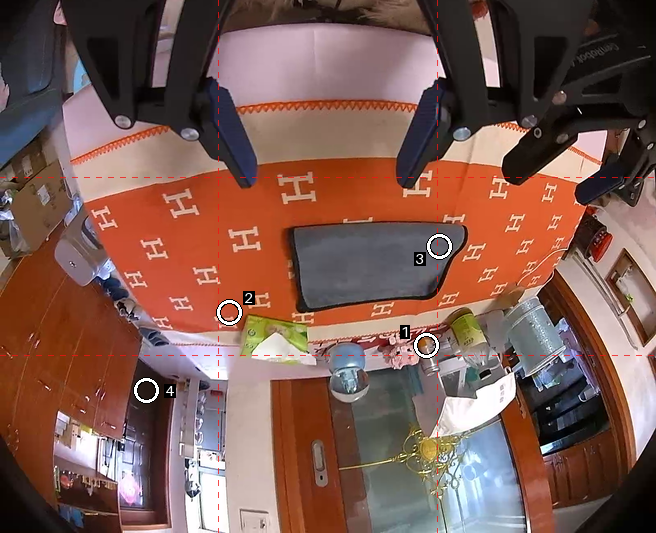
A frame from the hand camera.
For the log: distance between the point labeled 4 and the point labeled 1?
roughly 3116 millimetres

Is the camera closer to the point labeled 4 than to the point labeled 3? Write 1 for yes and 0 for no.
0

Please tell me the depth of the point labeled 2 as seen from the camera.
Roughly 489 millimetres.

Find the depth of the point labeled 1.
Around 636 millimetres.

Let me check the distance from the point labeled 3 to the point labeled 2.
431 millimetres or so.

